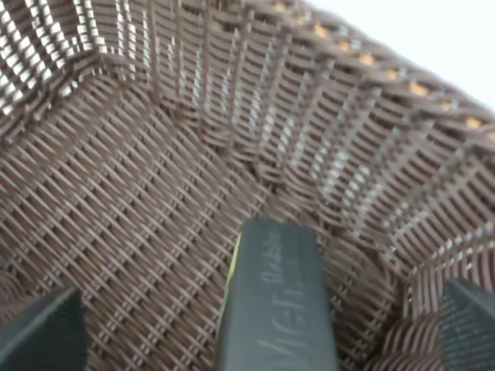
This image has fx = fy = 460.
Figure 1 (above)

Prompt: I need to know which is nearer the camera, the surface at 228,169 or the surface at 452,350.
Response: surface at 452,350

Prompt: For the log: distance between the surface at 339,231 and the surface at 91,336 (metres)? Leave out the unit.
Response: 0.145

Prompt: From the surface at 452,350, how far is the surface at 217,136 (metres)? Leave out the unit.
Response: 0.196

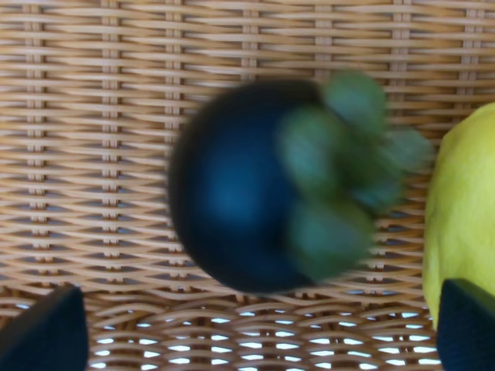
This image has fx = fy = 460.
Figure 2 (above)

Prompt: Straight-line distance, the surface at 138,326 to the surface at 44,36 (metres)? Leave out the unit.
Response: 0.120

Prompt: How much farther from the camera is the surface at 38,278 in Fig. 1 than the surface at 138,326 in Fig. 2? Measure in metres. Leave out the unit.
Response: 0.048

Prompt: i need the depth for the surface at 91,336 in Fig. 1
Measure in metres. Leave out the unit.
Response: 0.238

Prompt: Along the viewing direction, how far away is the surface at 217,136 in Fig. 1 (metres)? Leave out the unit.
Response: 0.282

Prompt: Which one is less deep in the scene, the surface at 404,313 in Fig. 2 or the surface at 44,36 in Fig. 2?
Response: surface at 44,36 in Fig. 2

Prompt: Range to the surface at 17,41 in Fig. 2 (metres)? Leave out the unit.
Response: 0.171

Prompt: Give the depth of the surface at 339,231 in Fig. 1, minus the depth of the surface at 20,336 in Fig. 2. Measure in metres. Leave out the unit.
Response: 0.178

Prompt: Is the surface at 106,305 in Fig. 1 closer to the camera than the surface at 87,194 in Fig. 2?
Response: no

